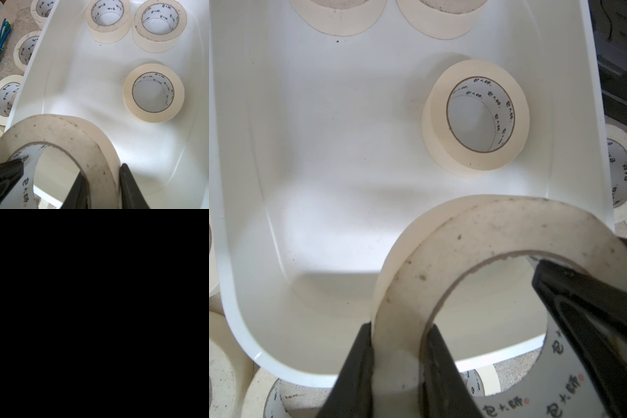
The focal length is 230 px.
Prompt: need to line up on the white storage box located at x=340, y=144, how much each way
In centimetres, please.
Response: 6.8 cm left, 2.6 cm up

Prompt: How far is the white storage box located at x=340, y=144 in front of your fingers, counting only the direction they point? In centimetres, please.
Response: 20.2 cm

